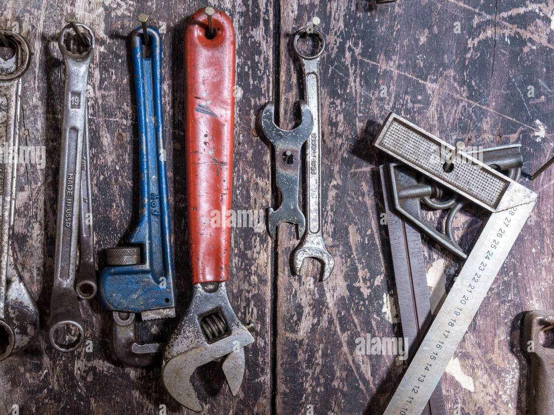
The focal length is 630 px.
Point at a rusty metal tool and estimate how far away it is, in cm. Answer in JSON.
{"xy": [206, 206], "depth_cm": 48.7}
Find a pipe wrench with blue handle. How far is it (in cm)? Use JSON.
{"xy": [150, 236], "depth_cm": 48.9}
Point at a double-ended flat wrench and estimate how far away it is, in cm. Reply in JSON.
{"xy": [1, 177], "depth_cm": 48.7}
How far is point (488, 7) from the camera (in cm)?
51.5
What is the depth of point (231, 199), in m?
0.505
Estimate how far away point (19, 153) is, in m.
0.503
